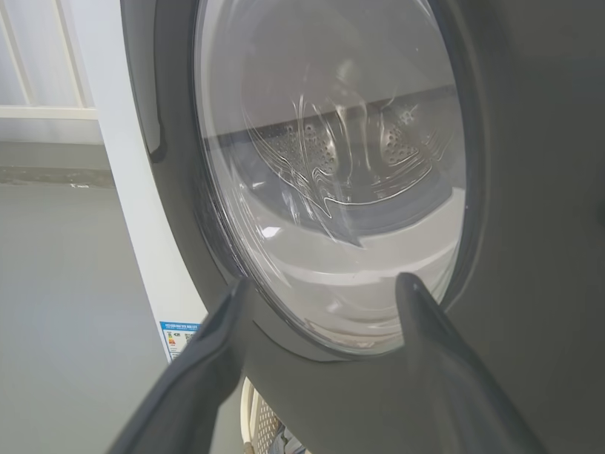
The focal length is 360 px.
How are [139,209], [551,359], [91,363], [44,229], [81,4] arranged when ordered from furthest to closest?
[44,229] → [91,363] → [139,209] → [81,4] → [551,359]

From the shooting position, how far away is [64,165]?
1.185m

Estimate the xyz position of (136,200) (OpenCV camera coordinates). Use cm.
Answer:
(-19.9, -3.1, 45.7)

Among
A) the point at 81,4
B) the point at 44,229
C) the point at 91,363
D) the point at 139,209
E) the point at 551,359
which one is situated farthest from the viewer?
the point at 44,229

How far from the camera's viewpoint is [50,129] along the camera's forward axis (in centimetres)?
127.3

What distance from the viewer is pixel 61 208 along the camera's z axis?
3.665 feet

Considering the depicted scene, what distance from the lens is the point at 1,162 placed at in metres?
1.191

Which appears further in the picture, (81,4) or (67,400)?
(67,400)

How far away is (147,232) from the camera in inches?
18.86

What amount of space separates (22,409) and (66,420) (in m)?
0.076

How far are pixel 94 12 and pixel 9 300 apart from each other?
0.674 m

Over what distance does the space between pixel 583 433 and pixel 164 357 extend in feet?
2.128

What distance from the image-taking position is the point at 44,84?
113.1 centimetres

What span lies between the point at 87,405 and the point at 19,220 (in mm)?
712

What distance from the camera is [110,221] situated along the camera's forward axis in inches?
41.38

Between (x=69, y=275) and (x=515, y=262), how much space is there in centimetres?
94.0

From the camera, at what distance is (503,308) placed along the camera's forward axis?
0.426 ft

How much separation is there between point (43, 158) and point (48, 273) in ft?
1.839

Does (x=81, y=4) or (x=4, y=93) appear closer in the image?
(x=81, y=4)

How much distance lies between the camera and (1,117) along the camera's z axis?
119.1 cm

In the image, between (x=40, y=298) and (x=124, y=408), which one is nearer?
(x=124, y=408)

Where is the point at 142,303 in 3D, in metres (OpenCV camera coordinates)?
(-0.319, 0.156, 0.761)

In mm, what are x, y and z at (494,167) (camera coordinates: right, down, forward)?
(64, -20, 117)
